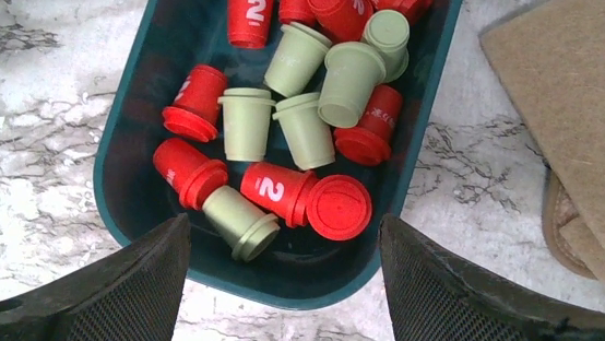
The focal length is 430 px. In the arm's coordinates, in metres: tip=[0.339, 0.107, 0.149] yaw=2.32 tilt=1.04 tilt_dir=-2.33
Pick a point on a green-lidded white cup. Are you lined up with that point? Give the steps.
Green-lidded white cup: at (301, 49)
Going straight down, the gripper lands at: (304, 238)
Gap right in the picture ≈ 0.002 m
Gap up in the picture ≈ 0.113 m
Picture right, in the arm's axes = (cos(yaw), sin(yaw)) = (cos(2.32), sin(2.32)) = (-0.681, 0.732)
Picture up, in the arm's axes = (-sin(yaw), cos(yaw)) = (-0.732, -0.681)
Move = gap right × picture right + gap up × picture up = 0.002 × (-0.681, 0.732) + 0.113 × (-0.732, -0.681) = (-0.084, -0.075) m
New position = tip + move = (0.339, 0.107) + (-0.084, -0.075) = (0.255, 0.032) m
Distance to move = √((-0.084)² + (-0.075)²) = 0.113 m
Lined up (within 0.02 m)? 0.113 ≥ 0.02, so no
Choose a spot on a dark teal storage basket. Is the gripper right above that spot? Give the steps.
Dark teal storage basket: at (306, 272)
Going straight down, the gripper lands at: (304, 238)
Gap right in the picture ≈ 0.001 m
Gap up in the picture ≈ -0.020 m
Picture right, in the arm's axes = (cos(yaw), sin(yaw)) = (cos(2.32), sin(2.32)) = (-0.681, 0.732)
Picture up, in the arm's axes = (-sin(yaw), cos(yaw)) = (-0.732, -0.681)
Move = gap right × picture right + gap up × picture up = 0.001 × (-0.681, 0.732) + (-0.020) × (-0.732, -0.681) = (0.014, 0.014) m
New position = tip + move = (0.339, 0.107) + (0.014, 0.014) = (0.353, 0.121) m
Distance to move = √(0.014² + 0.014²) = 0.01980 m
Lined up (within 0.02 m)? 0.01980 < 0.02, so yes
